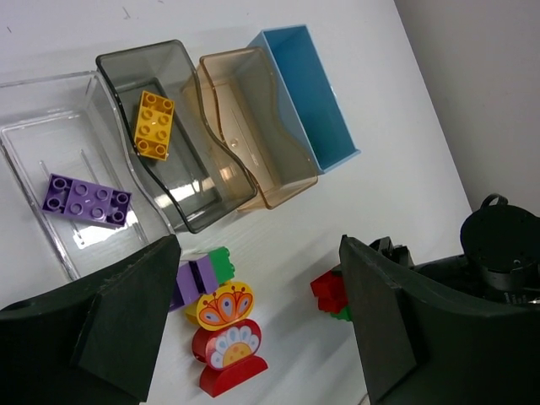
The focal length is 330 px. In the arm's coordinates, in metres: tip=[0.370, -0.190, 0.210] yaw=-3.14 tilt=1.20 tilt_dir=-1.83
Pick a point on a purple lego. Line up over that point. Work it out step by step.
Purple lego: pixel (76, 198)
Spot straight below the gripper: (144, 267)
Error right in the image: about -0.066 m
Error up in the image: about 0.052 m
Image right, in the arm's axes = (cos(yaw), sin(yaw)) = (cos(-3.14), sin(-3.14)) = (-1.000, -0.002)
Image up, in the arm's axes = (-sin(yaw), cos(yaw)) = (0.002, -1.000)
Move = error right * image right + error up * image up = -0.066 * (-1.000, -0.002) + 0.052 * (0.002, -1.000) = (0.066, -0.052) m
New position = tip + move = (0.370, -0.190) + (0.066, -0.052) = (0.436, -0.242) m
Distance to move = sqrt(0.066^2 + (-0.052)^2) = 0.084 m
Lined up before moving (within 0.02 m)? 0.084 >= 0.02, so no
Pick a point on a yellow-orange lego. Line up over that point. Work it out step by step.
Yellow-orange lego: pixel (156, 109)
Spot straight below the gripper: (144, 267)
Error right in the image: about -0.009 m, after correcting for the viewing angle (in raw pixels, the point is right of the landing spot)
Error up in the image: about 0.152 m
Image right, in the arm's axes = (cos(yaw), sin(yaw)) = (cos(-3.14), sin(-3.14)) = (-1.000, -0.002)
Image up, in the arm's axes = (-sin(yaw), cos(yaw)) = (0.002, -1.000)
Move = error right * image right + error up * image up = -0.009 * (-1.000, -0.002) + 0.152 * (0.002, -1.000) = (0.009, -0.152) m
New position = tip + move = (0.370, -0.190) + (0.009, -0.152) = (0.379, -0.342) m
Distance to move = sqrt(0.009^2 + (-0.152)^2) = 0.152 m
Lined up before moving (within 0.02 m)? 0.152 >= 0.02, so no
